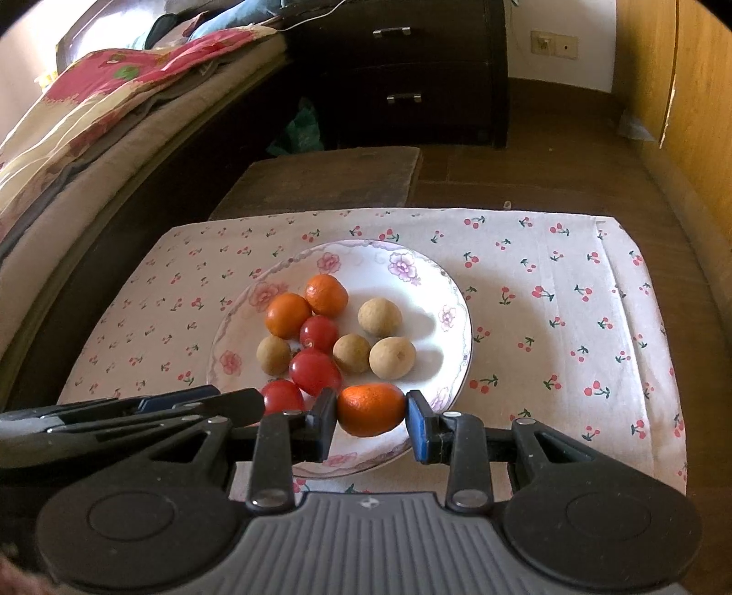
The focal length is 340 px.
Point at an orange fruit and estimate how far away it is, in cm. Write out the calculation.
Location: (369, 410)
Endpoints: (368, 384), (375, 436)
Size in the image = sqrt((375 - 368)^2 + (436 - 384)^2) = 52 px
True size ≈ 2.1 cm
Distance from the camera = focal length * true size / size in the image = 340 * 2.1 / 52 = 13.7 cm
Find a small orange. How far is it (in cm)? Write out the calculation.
Location: (326, 296)
Endpoints: (309, 280), (341, 312)
Size in the image = sqrt((341 - 309)^2 + (312 - 280)^2) = 45 px
True size ≈ 3.4 cm
Distance from the camera = focal length * true size / size in the image = 340 * 3.4 / 45 = 25.7 cm
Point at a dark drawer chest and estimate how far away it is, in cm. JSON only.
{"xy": [395, 71], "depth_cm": 72.1}
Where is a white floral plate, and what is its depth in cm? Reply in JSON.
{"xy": [369, 267], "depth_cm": 27.4}
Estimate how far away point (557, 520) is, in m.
0.04
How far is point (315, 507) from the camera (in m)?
0.05
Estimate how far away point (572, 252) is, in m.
0.26
